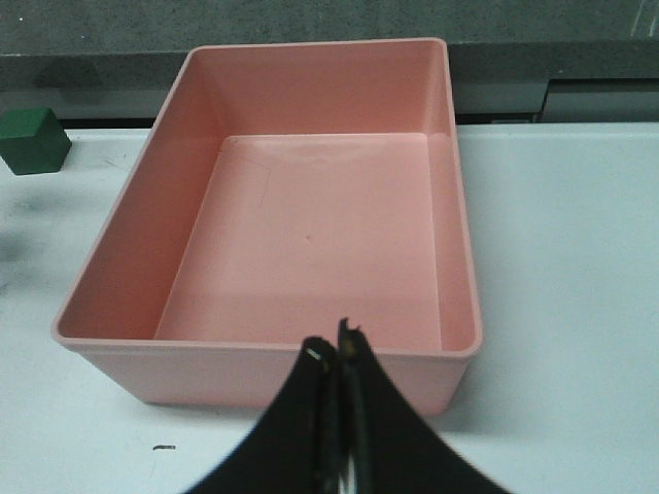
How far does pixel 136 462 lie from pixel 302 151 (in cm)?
31.8

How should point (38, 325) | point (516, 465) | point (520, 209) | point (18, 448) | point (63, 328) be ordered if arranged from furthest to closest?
point (520, 209) → point (38, 325) → point (18, 448) → point (516, 465) → point (63, 328)

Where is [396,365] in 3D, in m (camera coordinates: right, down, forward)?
(0.038, 0.070, 0.271)

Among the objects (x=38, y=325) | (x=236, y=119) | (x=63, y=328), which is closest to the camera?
(x=63, y=328)

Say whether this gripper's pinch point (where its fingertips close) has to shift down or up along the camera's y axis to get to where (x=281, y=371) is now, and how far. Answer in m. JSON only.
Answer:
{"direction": "down", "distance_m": 0.046}

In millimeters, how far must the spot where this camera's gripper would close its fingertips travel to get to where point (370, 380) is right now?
27

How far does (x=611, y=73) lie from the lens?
1.544 ft

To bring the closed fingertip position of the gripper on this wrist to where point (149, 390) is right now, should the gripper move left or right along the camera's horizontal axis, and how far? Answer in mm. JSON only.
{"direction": "left", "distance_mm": 119}

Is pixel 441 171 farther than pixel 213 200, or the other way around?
pixel 213 200

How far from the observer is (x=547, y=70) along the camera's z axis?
1.565 feet

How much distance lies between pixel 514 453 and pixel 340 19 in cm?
41.9

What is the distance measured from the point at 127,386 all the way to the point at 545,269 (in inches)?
12.65

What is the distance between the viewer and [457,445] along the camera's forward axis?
0.325m

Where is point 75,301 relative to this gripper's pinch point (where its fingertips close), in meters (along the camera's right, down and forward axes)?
(-0.152, 0.007, 0.188)

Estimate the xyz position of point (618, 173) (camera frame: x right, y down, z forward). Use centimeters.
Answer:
(26.8, -5.7, 47.0)

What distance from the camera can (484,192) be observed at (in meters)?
0.468

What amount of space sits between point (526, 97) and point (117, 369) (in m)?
0.448

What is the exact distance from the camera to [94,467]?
1.098 ft

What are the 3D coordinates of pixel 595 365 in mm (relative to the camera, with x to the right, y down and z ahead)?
(185, 90, 351)

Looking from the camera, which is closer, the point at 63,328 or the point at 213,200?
the point at 63,328

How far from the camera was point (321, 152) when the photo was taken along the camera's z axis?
1.711ft

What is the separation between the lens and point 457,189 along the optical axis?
1.090 ft

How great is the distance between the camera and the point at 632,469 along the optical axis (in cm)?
30.7

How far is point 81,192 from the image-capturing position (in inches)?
20.34

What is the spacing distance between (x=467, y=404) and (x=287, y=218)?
0.220 m

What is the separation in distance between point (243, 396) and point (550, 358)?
21.3cm

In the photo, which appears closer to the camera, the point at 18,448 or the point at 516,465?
the point at 516,465
